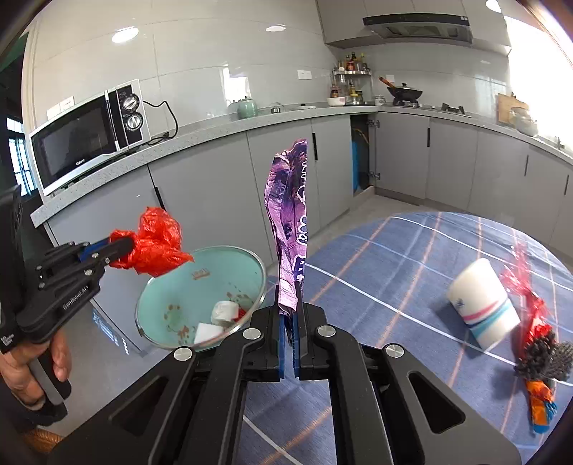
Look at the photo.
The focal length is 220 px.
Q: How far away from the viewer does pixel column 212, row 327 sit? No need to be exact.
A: The camera is 43 centimeters from pixel column 212, row 327.
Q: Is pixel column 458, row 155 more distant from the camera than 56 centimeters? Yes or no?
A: yes
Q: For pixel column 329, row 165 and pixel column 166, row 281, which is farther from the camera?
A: I'd go with pixel column 329, row 165.
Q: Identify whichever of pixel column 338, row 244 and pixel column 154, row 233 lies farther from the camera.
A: That's pixel column 338, row 244.
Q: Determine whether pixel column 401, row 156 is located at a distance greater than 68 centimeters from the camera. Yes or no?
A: yes
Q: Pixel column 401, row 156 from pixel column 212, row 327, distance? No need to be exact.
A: 173 centimeters or so.
